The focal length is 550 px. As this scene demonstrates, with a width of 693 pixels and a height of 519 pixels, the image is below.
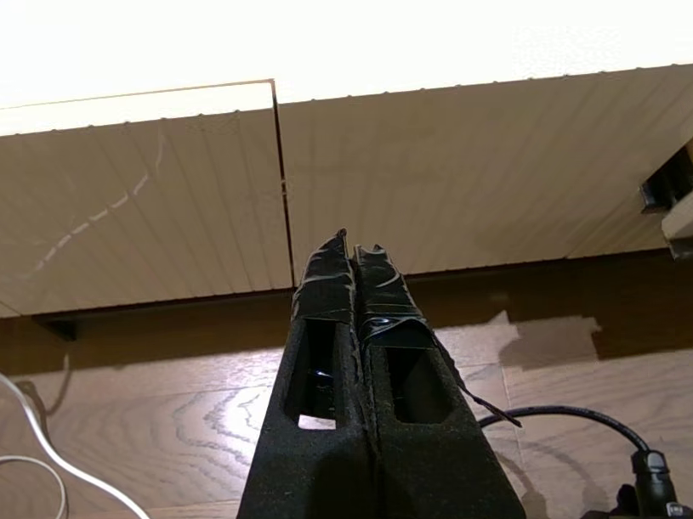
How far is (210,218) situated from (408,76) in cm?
19.2

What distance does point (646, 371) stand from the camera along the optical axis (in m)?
0.727

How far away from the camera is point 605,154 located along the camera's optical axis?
0.435 m

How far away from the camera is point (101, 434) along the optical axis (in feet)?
2.206

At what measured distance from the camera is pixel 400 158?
39.5cm

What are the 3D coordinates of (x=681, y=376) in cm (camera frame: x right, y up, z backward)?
(42.1, -14.9, -72.8)

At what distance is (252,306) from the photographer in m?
0.738

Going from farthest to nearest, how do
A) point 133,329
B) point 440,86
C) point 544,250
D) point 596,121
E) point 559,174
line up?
point 133,329 → point 544,250 → point 559,174 → point 596,121 → point 440,86

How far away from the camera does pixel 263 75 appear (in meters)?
0.326

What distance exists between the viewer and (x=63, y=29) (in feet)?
1.083

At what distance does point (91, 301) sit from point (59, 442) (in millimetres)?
233

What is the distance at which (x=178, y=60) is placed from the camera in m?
0.327

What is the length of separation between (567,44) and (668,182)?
199mm

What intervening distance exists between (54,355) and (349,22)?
597mm

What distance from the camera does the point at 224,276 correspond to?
55.9 centimetres

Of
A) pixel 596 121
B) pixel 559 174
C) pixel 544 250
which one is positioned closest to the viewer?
pixel 596 121

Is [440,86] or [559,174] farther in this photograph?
[559,174]

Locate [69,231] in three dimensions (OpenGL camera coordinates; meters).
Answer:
(-0.220, 0.022, -0.420)

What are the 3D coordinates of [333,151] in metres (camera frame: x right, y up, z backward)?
(-0.010, 0.072, -0.375)

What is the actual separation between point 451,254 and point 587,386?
285 mm

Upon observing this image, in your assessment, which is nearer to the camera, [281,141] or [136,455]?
[281,141]

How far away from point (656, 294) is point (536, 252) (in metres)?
0.261

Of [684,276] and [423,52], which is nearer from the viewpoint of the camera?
[423,52]
